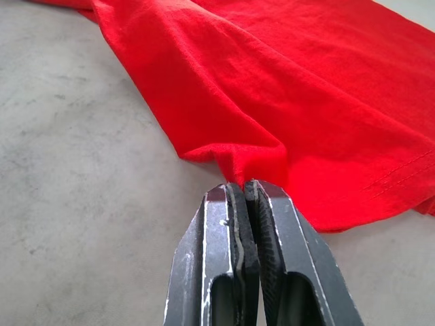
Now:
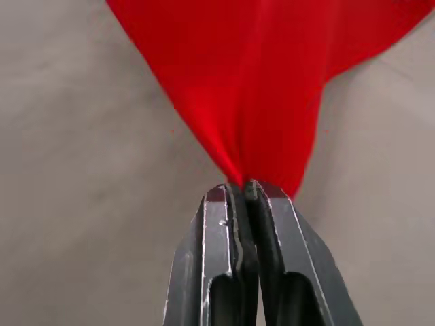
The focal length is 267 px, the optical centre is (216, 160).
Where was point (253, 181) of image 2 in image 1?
on the gripper
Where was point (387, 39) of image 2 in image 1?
out of view
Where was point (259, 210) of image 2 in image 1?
on the gripper
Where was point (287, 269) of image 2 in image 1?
on the gripper
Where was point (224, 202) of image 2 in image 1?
on the gripper
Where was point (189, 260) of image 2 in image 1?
on the gripper
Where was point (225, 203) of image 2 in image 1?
on the gripper
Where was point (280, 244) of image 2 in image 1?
on the gripper
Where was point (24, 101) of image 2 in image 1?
out of view
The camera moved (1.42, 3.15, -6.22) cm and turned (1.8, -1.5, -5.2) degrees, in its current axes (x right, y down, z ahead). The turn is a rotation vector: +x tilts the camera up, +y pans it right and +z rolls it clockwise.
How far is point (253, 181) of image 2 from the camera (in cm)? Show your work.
Same point in image 1: it moves with the camera, so can't triangulate
Depth by eye ≈ 8.8 cm
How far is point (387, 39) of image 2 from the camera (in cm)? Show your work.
Same point in image 1: out of view, so can't triangulate
Depth by eye ≈ 19.3 cm
